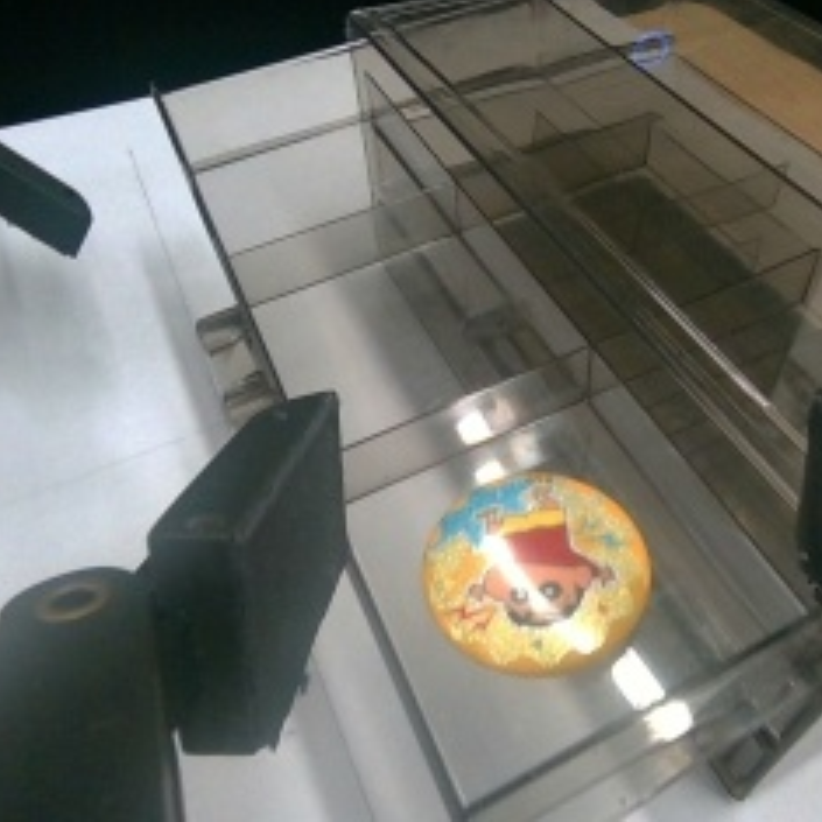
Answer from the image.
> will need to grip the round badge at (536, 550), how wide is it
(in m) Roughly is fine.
approximately 0.04 meters
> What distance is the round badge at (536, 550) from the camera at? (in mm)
approximately 146 millimeters
